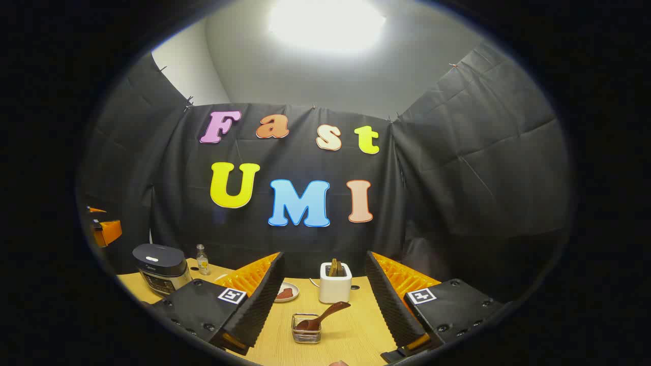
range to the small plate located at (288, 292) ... 56 cm
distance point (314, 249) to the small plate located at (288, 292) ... 36 cm
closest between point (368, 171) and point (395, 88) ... Point (368, 171)
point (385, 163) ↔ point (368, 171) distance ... 17 cm
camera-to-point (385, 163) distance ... 115 cm
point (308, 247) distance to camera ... 90 cm
